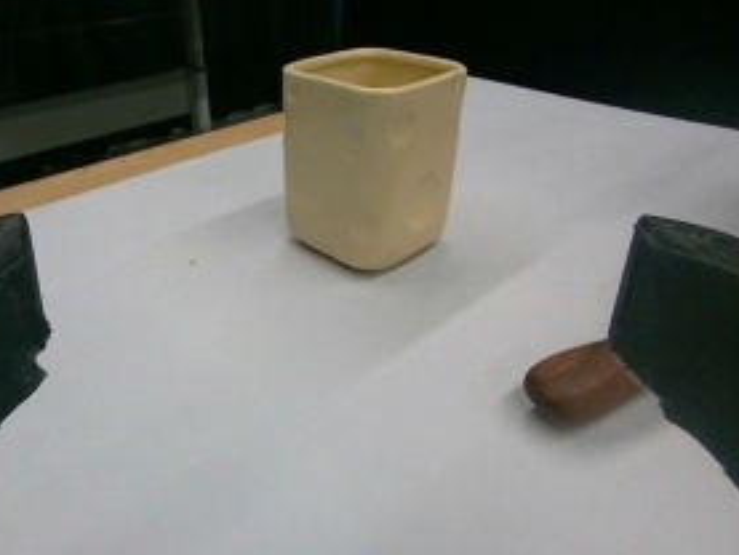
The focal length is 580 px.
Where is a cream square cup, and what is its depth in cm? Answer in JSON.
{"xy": [369, 100], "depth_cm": 28.5}
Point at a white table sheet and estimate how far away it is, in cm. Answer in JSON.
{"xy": [278, 422], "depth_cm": 24.8}
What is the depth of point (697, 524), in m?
0.204
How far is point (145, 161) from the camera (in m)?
0.548
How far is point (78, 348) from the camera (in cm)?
29.0
